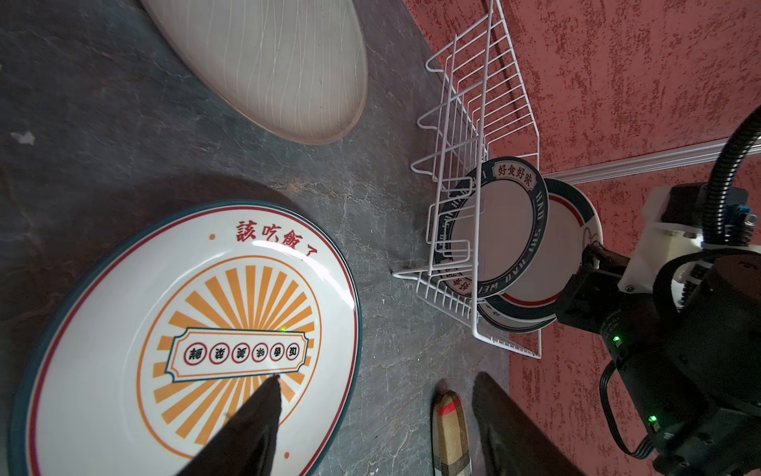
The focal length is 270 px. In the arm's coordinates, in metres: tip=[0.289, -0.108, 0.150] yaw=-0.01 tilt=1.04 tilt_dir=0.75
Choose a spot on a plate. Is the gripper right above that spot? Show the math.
Plate: pixel (223, 301)
Going straight down, the gripper lands at: (222, 339)
Error right in the image ≈ -0.002 m
Error up in the image ≈ 0.023 m
Image right, in the arm's axes = (cos(yaw), sin(yaw)) = (cos(-0.01), sin(-0.01)) = (1.000, -0.010)
Image up, in the arm's axes = (-sin(yaw), cos(yaw)) = (0.010, 1.000)
Move = error right × image right + error up × image up = -0.002 × (1.000, -0.010) + 0.023 × (0.010, 1.000) = (-0.002, 0.023) m
Target = tip + move = (0.289, -0.108) + (-0.002, 0.023) = (0.287, -0.085) m
Length of the move = √((-0.002)² + 0.023²) = 0.023 m
Lined up (within 0.02 m)? 0.023 ≥ 0.02, so no
